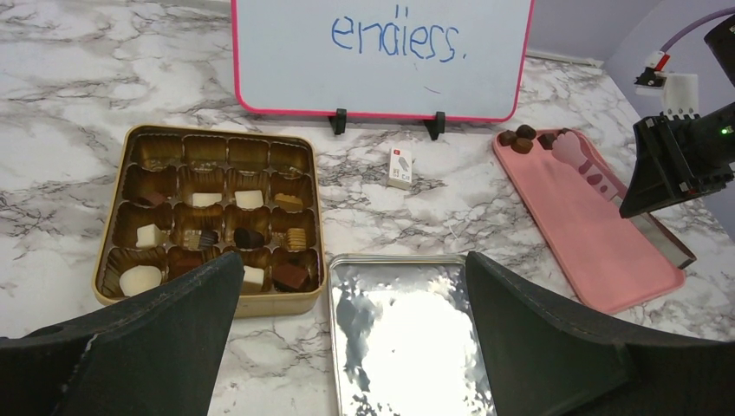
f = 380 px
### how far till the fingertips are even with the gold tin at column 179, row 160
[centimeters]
20.7 cm in the pointing direction.

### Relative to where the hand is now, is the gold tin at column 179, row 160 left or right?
It's left for the gold tin at column 179, row 160.

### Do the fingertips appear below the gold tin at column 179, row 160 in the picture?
Yes.

